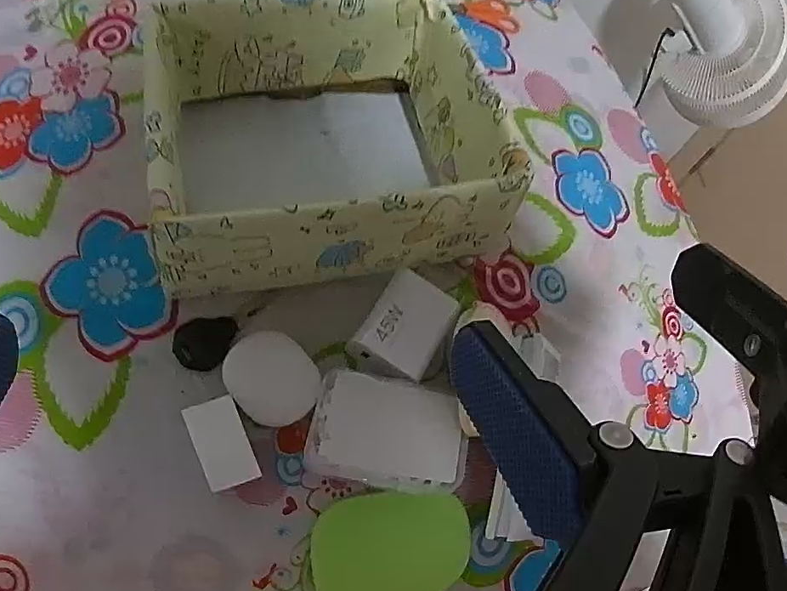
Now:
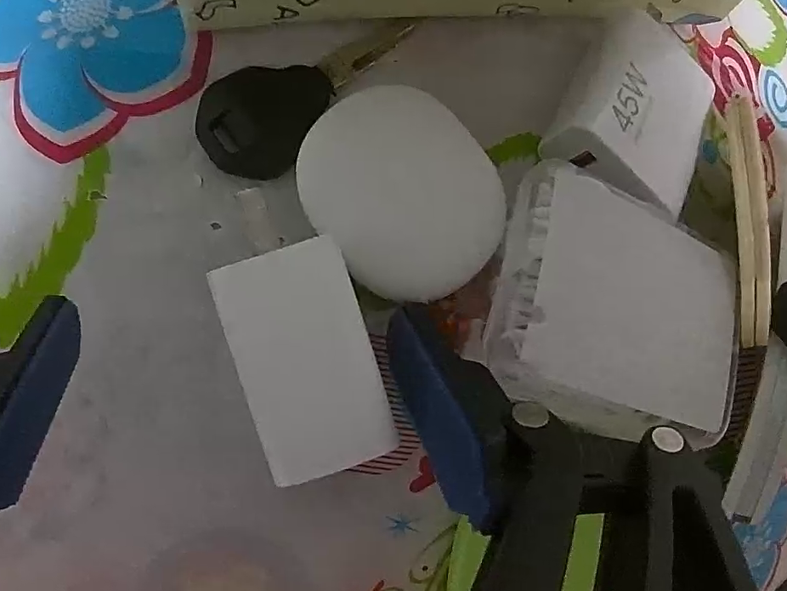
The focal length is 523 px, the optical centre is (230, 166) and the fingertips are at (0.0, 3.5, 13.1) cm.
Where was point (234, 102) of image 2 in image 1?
[191, 339]
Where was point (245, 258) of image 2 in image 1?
[197, 404]
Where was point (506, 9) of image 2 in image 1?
[329, 279]
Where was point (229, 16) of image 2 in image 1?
[187, 295]
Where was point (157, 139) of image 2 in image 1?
[153, 352]
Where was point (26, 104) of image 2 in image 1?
[85, 331]
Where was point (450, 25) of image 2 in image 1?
[301, 289]
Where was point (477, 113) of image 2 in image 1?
[312, 333]
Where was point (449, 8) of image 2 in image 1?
[297, 283]
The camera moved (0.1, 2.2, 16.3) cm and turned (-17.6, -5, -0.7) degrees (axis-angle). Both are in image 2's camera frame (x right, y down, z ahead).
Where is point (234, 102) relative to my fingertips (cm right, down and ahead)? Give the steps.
In image 1: (191, 339)
Lens distortion: too large to triangulate
Depth by eye ≈ 13.9 cm
Right of the camera = (x − centre x) × depth / focal length = (234 − 230) × 13.9 / 523 = 0.1 cm
Down from the camera = (y − centre y) × depth / focal length = (102 − 166) × 13.9 / 523 = -1.7 cm
From the fingertips = (right, down, depth) − fingertips = (0.1, -1.7, 13.9) − (0.0, 3.5, 13.1) = (0.1, -5.2, 0.8) cm
Between the fingers? no
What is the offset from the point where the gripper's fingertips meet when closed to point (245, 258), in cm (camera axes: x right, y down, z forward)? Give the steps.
In image 1: (197, 404)
Lens distortion: too large to triangulate
Depth by eye ≈ 13.2 cm
Right of the camera = (x − centre x) × depth / focal length = (245 − 230) × 13.2 / 523 = 0.4 cm
Down from the camera = (y − centre y) × depth / focal length = (258 − 166) × 13.2 / 523 = 2.3 cm
From the fingertips = (right, down, depth) − fingertips = (0.4, 2.3, 13.2) − (0.0, 3.5, 13.1) = (0.4, -1.2, 0.1) cm
Between the fingers? maybe
